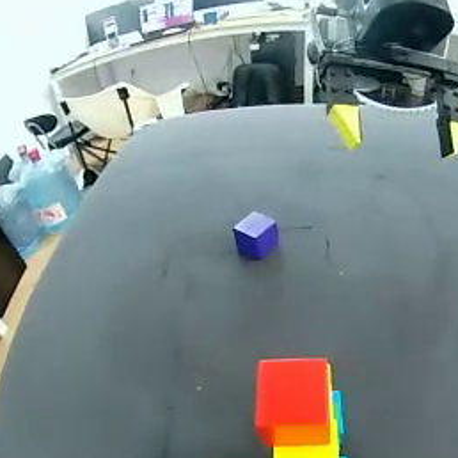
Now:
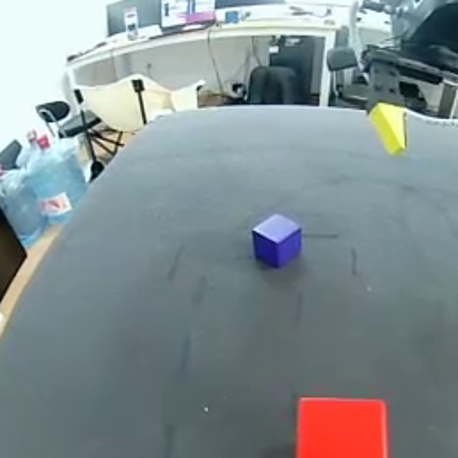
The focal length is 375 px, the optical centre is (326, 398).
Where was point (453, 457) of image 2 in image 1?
[427, 424]
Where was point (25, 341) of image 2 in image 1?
[29, 347]
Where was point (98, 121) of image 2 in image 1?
[86, 130]
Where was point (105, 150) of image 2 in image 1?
[96, 157]
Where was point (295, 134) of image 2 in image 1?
[269, 132]
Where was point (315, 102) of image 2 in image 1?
[298, 95]
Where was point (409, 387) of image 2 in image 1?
[383, 363]
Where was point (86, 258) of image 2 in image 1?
[82, 264]
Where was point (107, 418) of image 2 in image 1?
[110, 407]
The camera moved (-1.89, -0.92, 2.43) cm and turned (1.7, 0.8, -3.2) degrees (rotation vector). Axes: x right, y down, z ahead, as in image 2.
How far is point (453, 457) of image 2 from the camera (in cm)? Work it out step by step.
In image 1: (427, 424)
Lens distortion: too large to triangulate
Depth by eye ~ 25.1 cm
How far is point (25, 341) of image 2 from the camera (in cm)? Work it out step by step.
In image 1: (29, 347)
Lens distortion: too large to triangulate
Depth by eye ~ 26.5 cm
